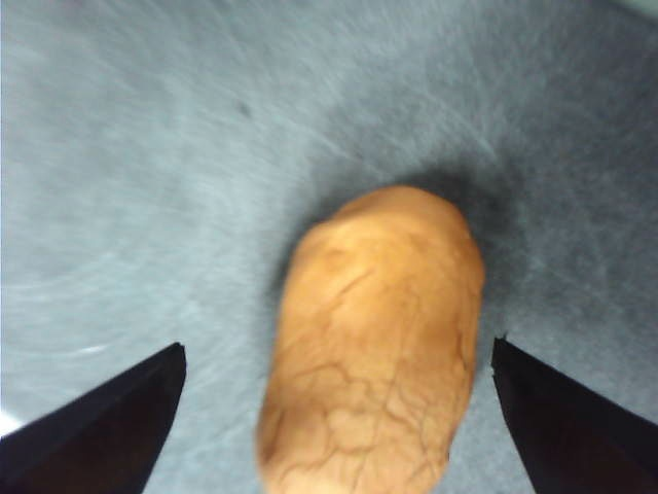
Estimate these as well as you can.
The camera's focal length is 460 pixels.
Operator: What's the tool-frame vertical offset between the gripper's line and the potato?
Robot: 1.5 centimetres up
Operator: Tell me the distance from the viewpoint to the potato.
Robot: ~10.1 centimetres
